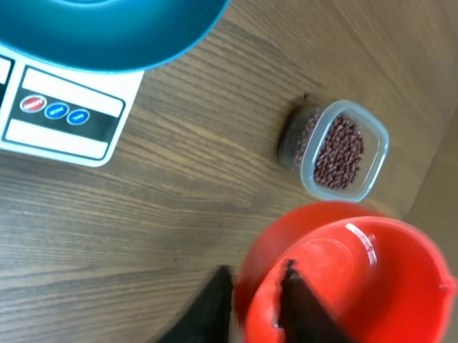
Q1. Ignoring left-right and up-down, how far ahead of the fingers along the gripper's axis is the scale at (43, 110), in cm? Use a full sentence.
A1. The approach depth from the fingertips to the scale at (43, 110) is about 14.3 cm.

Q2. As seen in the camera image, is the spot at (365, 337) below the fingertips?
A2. Yes.

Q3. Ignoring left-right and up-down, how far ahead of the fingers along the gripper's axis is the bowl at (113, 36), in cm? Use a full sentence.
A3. The approach depth from the fingertips to the bowl at (113, 36) is about 14.3 cm.

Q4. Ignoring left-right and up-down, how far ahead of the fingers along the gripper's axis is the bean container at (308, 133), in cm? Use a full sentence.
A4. The approach depth from the fingertips to the bean container at (308, 133) is about 27.4 cm.

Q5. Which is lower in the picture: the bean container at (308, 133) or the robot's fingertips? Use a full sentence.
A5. The robot's fingertips are lower in the picture.

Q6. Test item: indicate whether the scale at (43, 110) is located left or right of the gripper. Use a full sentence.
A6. The side of the gripper that the scale at (43, 110) is on is the left.

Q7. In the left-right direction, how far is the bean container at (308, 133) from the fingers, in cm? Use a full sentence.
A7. To line the gripper up with the bean container at (308, 133), it needs to move 5.5 cm to the right.

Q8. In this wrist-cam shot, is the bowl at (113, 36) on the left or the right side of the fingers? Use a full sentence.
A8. The lateral correction needed for the bowl at (113, 36) is to the left.

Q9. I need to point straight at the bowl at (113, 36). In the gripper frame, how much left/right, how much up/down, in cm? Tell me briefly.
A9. You'd move 9.4 cm to the left and 6.4 cm up.

